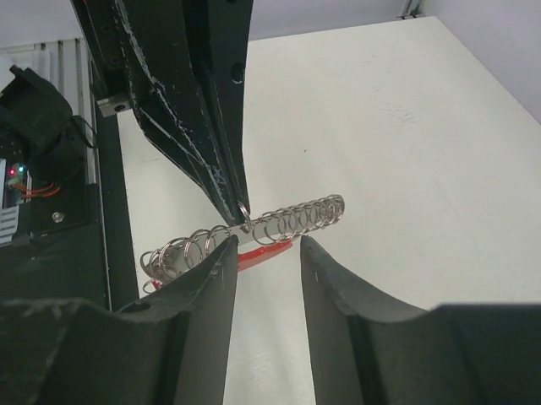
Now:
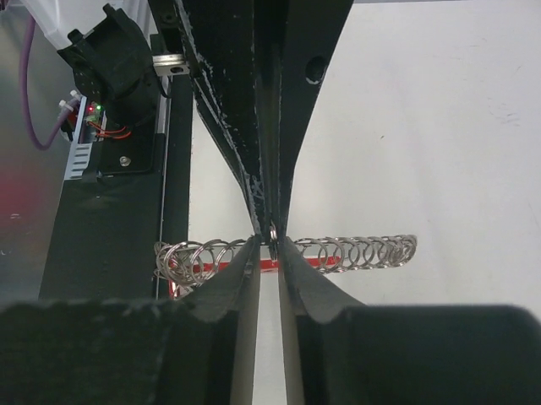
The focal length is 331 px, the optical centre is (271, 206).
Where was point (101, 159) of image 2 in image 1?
[30, 219]
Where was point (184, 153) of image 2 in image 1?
[120, 199]
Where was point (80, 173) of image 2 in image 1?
[9, 238]
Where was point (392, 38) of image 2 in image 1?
[297, 64]
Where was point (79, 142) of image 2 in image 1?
[4, 207]
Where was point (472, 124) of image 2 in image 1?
[378, 127]
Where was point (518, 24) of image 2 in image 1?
[396, 41]
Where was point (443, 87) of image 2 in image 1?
[348, 99]
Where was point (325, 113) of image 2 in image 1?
[250, 138]
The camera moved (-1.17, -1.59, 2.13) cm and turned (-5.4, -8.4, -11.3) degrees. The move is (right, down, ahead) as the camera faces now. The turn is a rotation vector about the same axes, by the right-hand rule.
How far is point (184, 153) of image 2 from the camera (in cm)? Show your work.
Same point in image 1: (120, 199)
Lens distortion: small
Corrected for the turn = (120, 199) rotated by (5.4, 8.4, 11.3) degrees = (181, 145)
Parallax in y = 145 - 153 = -8 px, too small to triangulate
Depth by eye ≈ 45.6 cm
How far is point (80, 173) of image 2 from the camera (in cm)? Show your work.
Same point in image 1: (9, 238)
Lens distortion: small
Corrected for the turn = (9, 238) rotated by (5.4, 8.4, 11.3) degrees = (81, 163)
Parallax in y = 163 - 173 = -10 px
Pixels from centre = 163 - 206 = -43 px
Depth = (focal length · move down - pixels from centre · move ahead) / parallax = (331 · (-1.59) - (-43) · 2.13) / (-10) = (-526.29 - (-91.59)) / (-10) = -434.7 / (-10) = 43.5 cm
